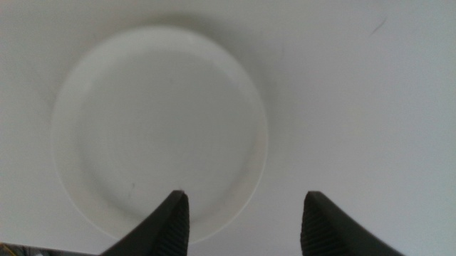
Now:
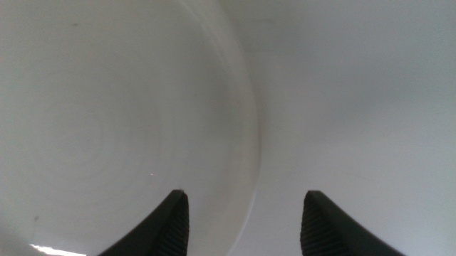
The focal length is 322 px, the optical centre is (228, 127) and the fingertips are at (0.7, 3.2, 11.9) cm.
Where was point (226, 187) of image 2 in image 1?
[246, 173]
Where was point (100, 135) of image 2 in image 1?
[178, 135]
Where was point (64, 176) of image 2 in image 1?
[153, 159]
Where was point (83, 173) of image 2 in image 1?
[165, 158]
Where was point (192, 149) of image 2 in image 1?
[228, 149]
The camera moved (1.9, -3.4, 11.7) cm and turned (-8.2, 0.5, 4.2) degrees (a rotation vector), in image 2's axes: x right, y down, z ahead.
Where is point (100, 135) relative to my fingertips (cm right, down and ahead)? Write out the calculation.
Match in image 1: (178, 135)
Lens distortion: small
Without the rotation = (178, 135) rotated by (8.2, -0.5, -4.2) degrees = (174, 93)
Parallax in x = 174 - 100 = 74 px
Pixels from centre = 174 - 228 = -54 px
Depth = (focal length · move right - pixels from centre · move ahead) / parallax = (322 · 1.9 - (-54) · 11.7) / 74 = (611.8 - (-631.8)) / 74 = 1243.6 / 74 = 16.8 cm
Right of the camera = (x - centre x) · depth / focal length = (100 - 228) · 16.8 / 322 = -6.7 cm
Down from the camera = (y - centre y) · depth / focal length = (135 - 127) · 16.8 / 322 = 0.4 cm
Offset = (right, down, depth) - fingertips = (-6.7, 0.4, 16.8) - (0.7, 3.2, 11.9) = (-7.4, -2.8, 4.9) cm
Would the fingertips close on that exact spot? no
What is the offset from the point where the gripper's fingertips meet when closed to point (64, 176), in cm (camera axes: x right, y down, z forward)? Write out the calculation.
Match in image 1: (153, 159)
Lens distortion: small
Without the rotation = (153, 159) rotated by (8.2, -0.5, -4.2) degrees = (151, 118)
Parallax in x = 151 - 64 = 87 px
Pixels from centre = 151 - 228 = -77 px
Depth = (focal length · move right - pixels from centre · move ahead) / parallax = (322 · 1.9 - (-77) · 11.7) / 87 = (611.8 - (-900.9)) / 87 = 1512.7 / 87 = 17.4 cm
Right of the camera = (x - centre x) · depth / focal length = (64 - 228) · 17.4 / 322 = -8.9 cm
Down from the camera = (y - centre y) · depth / focal length = (176 - 127) · 17.4 / 322 = 2.6 cm
Offset = (right, down, depth) - fingertips = (-8.9, 2.6, 17.4) - (0.7, 3.2, 11.9) = (-9.6, -0.6, 5.5) cm
Would the fingertips close on that exact spot? no
